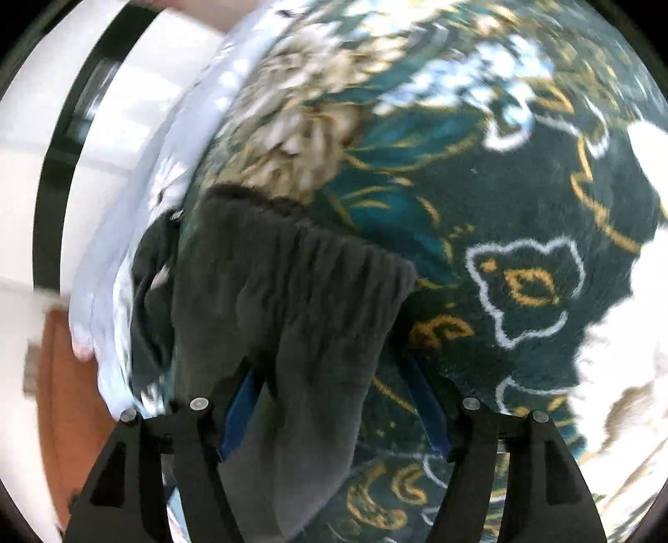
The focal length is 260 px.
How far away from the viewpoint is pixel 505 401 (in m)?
0.077

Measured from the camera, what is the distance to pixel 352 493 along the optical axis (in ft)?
0.377

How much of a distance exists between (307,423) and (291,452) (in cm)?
2.0

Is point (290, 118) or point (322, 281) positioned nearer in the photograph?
point (322, 281)

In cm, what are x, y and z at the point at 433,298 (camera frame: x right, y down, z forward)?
(4.4, 0.6, 10.6)

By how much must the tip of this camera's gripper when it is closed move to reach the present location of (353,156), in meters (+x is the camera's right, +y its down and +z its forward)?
(0.012, -0.119, 0.020)

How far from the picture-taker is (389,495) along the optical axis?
100 millimetres

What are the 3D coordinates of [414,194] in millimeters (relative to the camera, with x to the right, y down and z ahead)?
(41, -45, 119)

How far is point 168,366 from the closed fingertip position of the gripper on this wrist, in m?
0.366

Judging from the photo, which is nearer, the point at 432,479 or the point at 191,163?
the point at 432,479

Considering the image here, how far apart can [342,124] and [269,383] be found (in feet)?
0.578

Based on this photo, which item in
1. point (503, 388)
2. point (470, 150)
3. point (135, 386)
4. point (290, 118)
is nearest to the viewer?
point (503, 388)

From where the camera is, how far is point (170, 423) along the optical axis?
0.062m

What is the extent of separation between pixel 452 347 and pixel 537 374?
4.0cm

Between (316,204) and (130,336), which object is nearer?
(316,204)

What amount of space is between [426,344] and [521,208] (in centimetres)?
7.3

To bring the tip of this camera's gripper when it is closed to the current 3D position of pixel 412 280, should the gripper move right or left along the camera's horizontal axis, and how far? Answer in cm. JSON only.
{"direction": "right", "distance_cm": 3.3}

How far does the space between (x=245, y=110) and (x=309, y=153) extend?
0.233 metres

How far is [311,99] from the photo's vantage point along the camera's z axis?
0.650 ft

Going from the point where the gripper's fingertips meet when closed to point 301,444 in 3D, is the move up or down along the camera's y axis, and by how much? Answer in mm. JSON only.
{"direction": "down", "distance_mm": 39}

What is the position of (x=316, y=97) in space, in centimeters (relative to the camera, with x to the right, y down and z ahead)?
(-1.4, -17.4, 19.3)

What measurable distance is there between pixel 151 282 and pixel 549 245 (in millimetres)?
498

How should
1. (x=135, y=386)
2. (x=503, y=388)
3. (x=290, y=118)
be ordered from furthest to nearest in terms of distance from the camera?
(x=135, y=386), (x=290, y=118), (x=503, y=388)

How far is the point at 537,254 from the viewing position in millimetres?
78

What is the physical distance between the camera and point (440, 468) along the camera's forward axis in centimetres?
8.8

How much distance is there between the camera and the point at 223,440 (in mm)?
63

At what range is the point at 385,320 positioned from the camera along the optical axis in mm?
105
